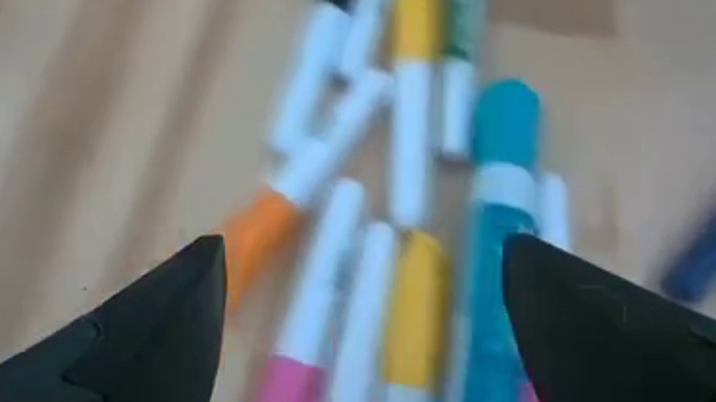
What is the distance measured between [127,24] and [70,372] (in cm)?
16.3

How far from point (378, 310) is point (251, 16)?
0.106 metres

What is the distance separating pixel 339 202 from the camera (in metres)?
0.168

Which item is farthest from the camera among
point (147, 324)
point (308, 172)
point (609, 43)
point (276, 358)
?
point (609, 43)

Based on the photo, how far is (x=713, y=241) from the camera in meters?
0.168

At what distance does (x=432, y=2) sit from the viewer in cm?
19.6

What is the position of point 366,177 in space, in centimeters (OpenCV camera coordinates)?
(0.2, -0.7, 18.0)

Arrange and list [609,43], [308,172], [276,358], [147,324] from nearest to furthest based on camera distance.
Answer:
[147,324]
[276,358]
[308,172]
[609,43]

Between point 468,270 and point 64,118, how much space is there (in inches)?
4.98

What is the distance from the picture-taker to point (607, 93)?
7.64 inches

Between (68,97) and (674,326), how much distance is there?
0.174 metres

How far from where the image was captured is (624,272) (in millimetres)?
173

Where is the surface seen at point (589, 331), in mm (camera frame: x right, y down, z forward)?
(29, 16, 83)

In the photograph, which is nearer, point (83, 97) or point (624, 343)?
point (624, 343)

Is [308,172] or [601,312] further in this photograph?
[308,172]

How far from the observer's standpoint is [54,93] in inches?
7.32

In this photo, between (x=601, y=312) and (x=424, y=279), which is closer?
(x=601, y=312)

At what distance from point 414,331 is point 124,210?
86mm

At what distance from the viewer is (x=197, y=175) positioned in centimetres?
17.8

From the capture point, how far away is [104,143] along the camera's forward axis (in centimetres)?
18.0

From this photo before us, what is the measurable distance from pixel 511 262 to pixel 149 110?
125mm

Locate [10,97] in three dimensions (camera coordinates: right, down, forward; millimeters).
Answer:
(-109, -32, 185)

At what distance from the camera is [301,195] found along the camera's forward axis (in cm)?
16.8
